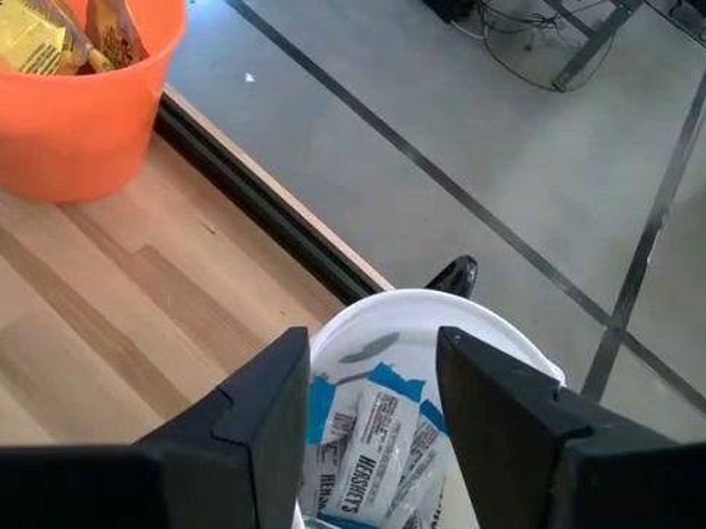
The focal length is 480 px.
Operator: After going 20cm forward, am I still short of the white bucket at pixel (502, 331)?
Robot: No
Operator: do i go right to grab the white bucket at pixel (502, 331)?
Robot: Yes
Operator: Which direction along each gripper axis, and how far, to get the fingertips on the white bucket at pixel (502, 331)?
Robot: Right by 7.2cm / down by 5.9cm / forward by 11.5cm
